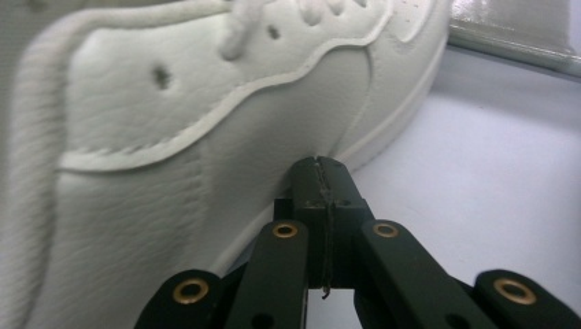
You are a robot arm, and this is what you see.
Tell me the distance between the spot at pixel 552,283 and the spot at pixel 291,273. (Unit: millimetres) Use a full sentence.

Measured in 3D, the distance from the spot at pixel 552,283 to the spot at pixel 291,273 is 128 mm.

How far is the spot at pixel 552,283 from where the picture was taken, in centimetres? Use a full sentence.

Measured from the camera, the spot at pixel 552,283 is 12.2 cm away.

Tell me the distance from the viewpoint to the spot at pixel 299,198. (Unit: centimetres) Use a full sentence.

From the lens, the spot at pixel 299,198 is about 8.2 cm away.

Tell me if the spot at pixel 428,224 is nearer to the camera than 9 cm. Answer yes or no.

No.

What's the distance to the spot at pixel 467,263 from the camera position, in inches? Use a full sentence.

The z-distance from the camera to the spot at pixel 467,263 is 5.0 in.

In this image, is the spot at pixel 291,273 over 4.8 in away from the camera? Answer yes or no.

No.

